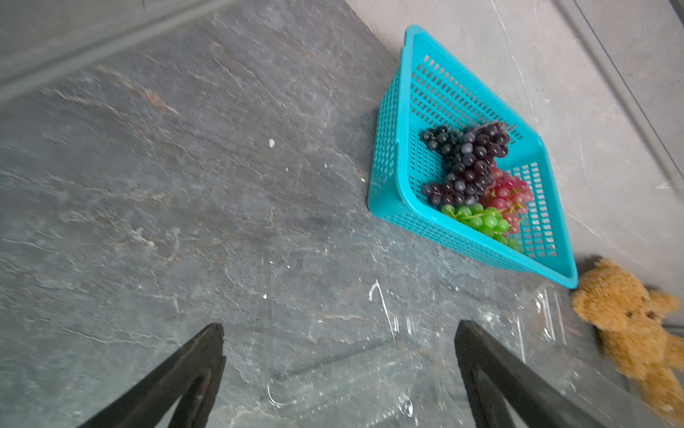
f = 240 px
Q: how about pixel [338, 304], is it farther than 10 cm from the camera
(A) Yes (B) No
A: (A) Yes
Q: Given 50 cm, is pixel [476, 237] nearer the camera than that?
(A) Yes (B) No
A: (A) Yes
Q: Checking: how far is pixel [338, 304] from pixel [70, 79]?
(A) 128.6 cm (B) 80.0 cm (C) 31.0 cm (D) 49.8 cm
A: (C) 31.0 cm
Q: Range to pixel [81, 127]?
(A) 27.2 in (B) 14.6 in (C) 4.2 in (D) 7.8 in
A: (D) 7.8 in
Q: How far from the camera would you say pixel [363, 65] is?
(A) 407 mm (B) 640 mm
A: (A) 407 mm
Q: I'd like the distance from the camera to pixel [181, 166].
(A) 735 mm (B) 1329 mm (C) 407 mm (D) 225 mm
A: (D) 225 mm
